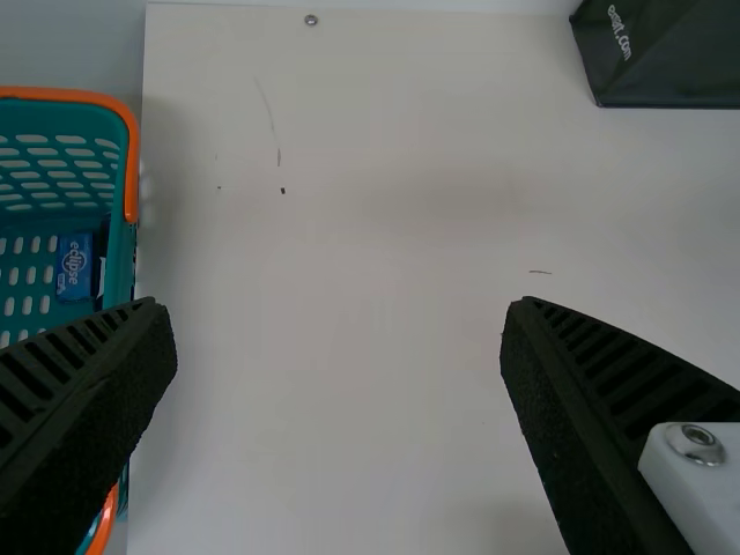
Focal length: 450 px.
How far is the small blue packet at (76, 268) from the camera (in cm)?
50.1
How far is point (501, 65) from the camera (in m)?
0.50
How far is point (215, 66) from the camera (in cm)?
45.5
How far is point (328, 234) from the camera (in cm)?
41.6
